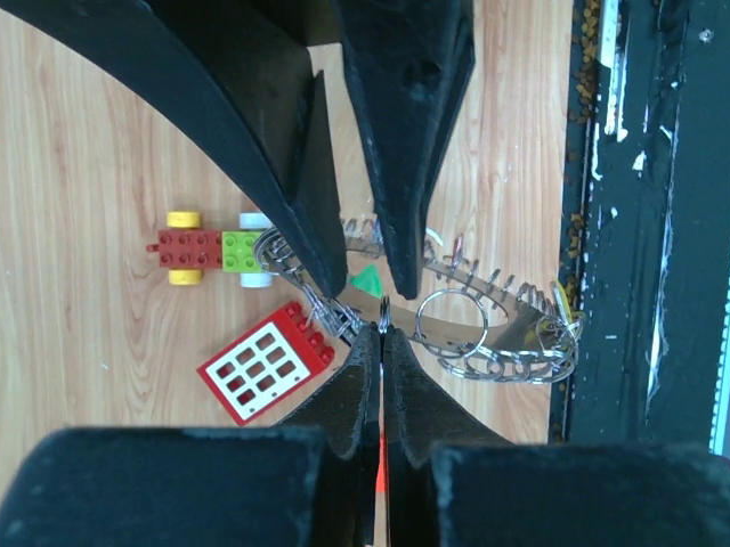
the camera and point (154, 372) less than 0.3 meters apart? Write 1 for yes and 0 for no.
0

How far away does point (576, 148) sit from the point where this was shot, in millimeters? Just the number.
412

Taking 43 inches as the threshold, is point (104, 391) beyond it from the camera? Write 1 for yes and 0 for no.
0

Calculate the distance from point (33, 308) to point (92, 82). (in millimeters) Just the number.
216

